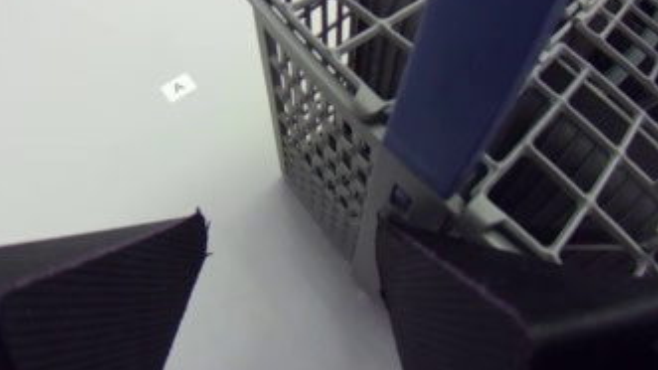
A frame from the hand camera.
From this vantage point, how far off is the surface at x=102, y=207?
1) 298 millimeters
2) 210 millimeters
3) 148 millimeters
2

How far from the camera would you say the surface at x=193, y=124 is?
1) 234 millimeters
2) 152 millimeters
1

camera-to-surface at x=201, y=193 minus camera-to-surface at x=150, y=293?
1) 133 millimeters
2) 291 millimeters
1

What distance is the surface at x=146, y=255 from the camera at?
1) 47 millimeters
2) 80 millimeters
2

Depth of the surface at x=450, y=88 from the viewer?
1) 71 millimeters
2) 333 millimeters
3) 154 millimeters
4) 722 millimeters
1

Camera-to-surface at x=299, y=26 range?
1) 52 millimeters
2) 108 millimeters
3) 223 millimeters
2

